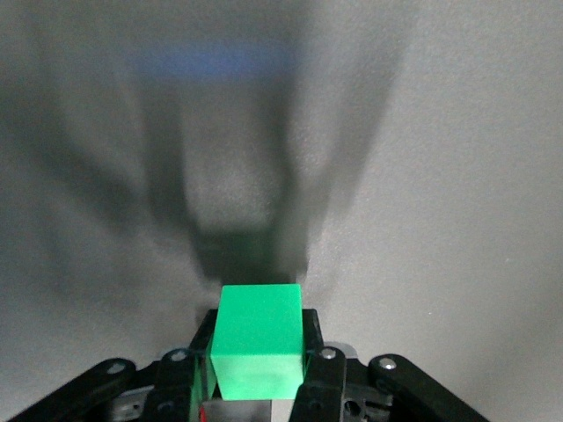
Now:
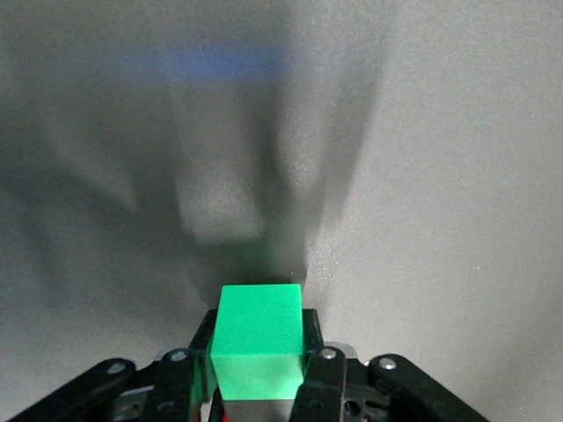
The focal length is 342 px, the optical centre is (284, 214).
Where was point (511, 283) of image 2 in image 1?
[458, 326]
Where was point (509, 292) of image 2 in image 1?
[457, 333]
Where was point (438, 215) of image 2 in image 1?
[387, 270]
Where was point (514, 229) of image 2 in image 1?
[456, 282]
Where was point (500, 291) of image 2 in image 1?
[449, 333]
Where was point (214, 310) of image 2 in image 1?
on the gripper
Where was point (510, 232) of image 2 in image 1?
[453, 285]
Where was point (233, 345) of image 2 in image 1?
moved
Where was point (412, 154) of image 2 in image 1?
[360, 222]
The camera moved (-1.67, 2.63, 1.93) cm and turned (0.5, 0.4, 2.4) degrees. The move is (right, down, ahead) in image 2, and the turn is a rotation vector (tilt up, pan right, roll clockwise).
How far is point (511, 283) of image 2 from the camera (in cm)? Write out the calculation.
In image 1: (458, 326)
Lens distortion: small
Corrected for the turn = (458, 326) rotated by (-0.5, -0.4, -2.4) degrees = (460, 322)
Shift in x = 460 - 511 = -51 px
Pixels from centre = 460 - 284 = 176 px
Depth = (focal length * move right - pixels from centre * move ahead) / shift = (342 * (-1.67) - 176 * 1.93) / (-51) = (-571.14 - 339.68) / (-51) = -910.82 / (-51) = 17.9 cm
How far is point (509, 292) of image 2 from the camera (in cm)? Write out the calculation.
In image 1: (457, 333)
Lens distortion: small
Corrected for the turn = (457, 333) rotated by (-0.5, -0.4, -2.4) degrees = (459, 329)
Shift in x = 459 - 509 = -50 px
Pixels from centre = 459 - 284 = 175 px
Depth = (focal length * move right - pixels from centre * move ahead) / shift = (342 * (-1.67) - 175 * 1.93) / (-50) = (-571.14 - 337.75) / (-50) = -908.89 / (-50) = 18.2 cm
